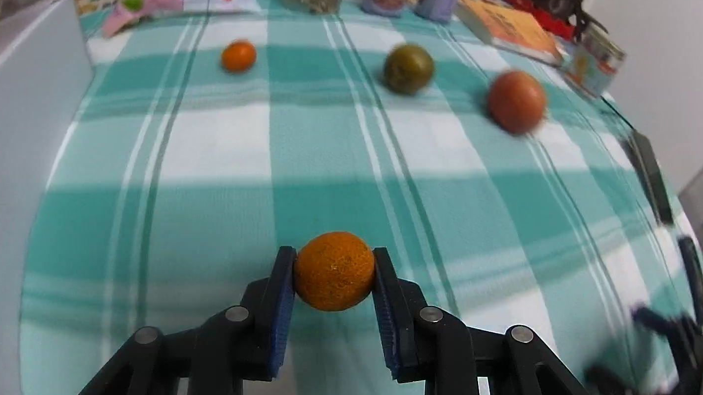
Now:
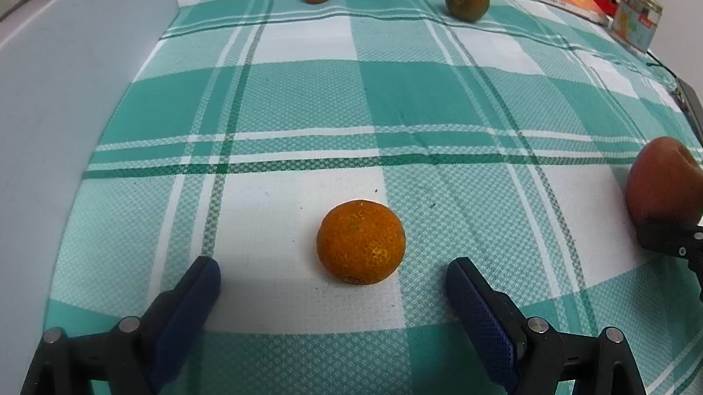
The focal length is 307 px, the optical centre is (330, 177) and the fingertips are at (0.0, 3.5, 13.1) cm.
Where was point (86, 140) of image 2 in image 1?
[12, 267]
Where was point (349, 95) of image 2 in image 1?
[259, 246]
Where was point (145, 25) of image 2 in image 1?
[54, 112]
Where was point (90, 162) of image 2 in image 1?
[23, 296]
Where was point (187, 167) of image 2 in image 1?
[109, 328]
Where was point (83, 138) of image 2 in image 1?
[9, 266]
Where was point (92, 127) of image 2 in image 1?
[15, 251]
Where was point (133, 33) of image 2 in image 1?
[42, 120]
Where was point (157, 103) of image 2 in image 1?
[70, 231]
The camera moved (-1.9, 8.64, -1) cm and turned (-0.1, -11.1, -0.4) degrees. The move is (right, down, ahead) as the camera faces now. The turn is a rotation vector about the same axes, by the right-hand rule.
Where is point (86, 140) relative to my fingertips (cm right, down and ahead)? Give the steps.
In image 1: (12, 267)
Lens distortion: too large to triangulate
Depth ≈ 15.0 cm
Right of the camera ≈ -15.7 cm
Down from the camera ≈ -2.4 cm
Offset = (right, down, depth) - fingertips = (-15.7, -2.4, 15.0) - (0.0, 3.5, 13.1) = (-15.7, -5.9, 1.9) cm
Would the fingertips close on that exact spot? no
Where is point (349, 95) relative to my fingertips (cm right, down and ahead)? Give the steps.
In image 1: (259, 246)
Lens distortion: small
Corrected for the turn = (259, 246) rotated by (0.1, 11.1, 0.4) degrees = (319, 243)
Shift in y = 243 - 95 = 148 px
Pixels from centre = 243 - 177 = 66 px
Depth = (focal length × move down - pixels from centre × move ahead) / shift = (307 × 8.64 - 66 × (-1)) / 148 = (2652.48 - (-66)) / 148 = 2718.48 / 148 = 18.4 cm
Right of the camera = (x - centre x) × depth / focal length = (349 - 330) × 18.4 / 307 = 1.1 cm
Down from the camera = (y - centre y) × depth / focal length = (95 - 177) × 18.4 / 307 = -4.9 cm
Offset = (right, down, depth) - fingertips = (1.1, -4.9, 18.4) - (0.0, 3.5, 13.1) = (1.1, -8.4, 5.3) cm
Would the fingertips close on that exact spot? no
